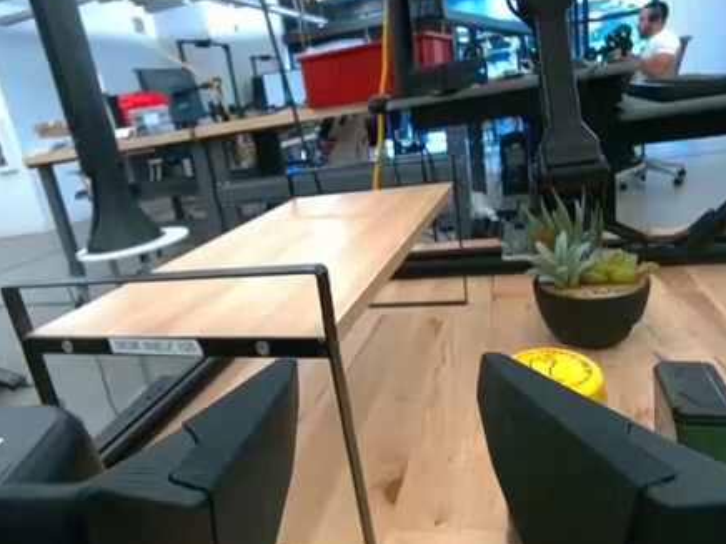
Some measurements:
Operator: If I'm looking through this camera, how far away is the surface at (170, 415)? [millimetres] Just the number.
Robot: 495
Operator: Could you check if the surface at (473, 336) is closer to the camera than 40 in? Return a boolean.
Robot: true
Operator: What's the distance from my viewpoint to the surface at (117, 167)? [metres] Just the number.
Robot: 1.879
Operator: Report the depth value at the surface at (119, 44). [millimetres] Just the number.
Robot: 4534
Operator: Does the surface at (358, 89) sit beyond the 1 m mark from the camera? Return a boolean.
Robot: true
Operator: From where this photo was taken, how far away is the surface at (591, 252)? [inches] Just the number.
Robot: 20.2
